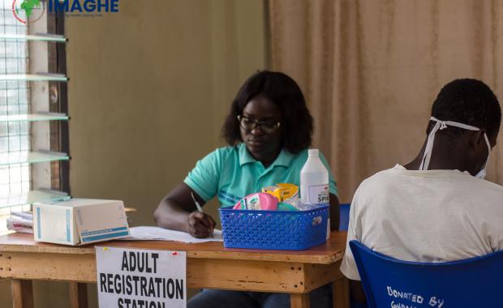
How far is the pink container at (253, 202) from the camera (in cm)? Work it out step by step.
Edges: (234, 205), (278, 205)
Real span ≈ 15.3 cm
Apparent span = 278 − 234 = 44 px
Focal length ≈ 1440 px
Distance from the camera = focal length × real span ÷ apparent span = 1440 × 15.3 ÷ 44 = 500.7 cm
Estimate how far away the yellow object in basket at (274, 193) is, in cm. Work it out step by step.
Edges: (262, 188), (282, 200)
Real span ≈ 8.5 cm
Apparent span = √((282 − 262)² + (200 − 188)²) = 23 px
Distance from the camera = focal length × real span ÷ apparent span = 1440 × 8.5 ÷ 23 = 532.2 cm
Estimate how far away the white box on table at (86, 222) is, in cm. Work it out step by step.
Edges: (33, 223), (127, 221)
Real span ≈ 35.7 cm
Apparent span = √((127 − 33)² + (223 − 221)²) = 94 px
Distance from the camera = focal length × real span ÷ apparent span = 1440 × 35.7 ÷ 94 = 546.9 cm
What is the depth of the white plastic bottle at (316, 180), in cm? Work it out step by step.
Edges: (313, 148), (313, 204)
Real span ≈ 20.3 cm
Apparent span = 204 − 148 = 56 px
Distance from the camera = focal length × real span ÷ apparent span = 1440 × 20.3 ÷ 56 = 522.0 cm
